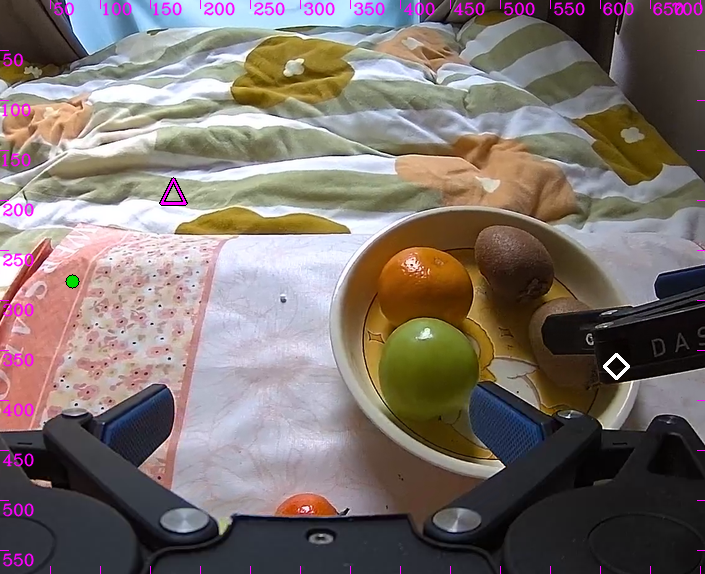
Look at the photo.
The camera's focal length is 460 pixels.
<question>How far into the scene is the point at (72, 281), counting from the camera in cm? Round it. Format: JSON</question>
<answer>{"estimate_cm": 34}</answer>
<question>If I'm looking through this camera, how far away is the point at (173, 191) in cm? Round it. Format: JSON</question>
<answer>{"estimate_cm": 71}</answer>
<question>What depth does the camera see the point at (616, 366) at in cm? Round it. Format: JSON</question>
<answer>{"estimate_cm": 14}</answer>
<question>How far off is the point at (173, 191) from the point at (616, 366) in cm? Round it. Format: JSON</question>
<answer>{"estimate_cm": 71}</answer>
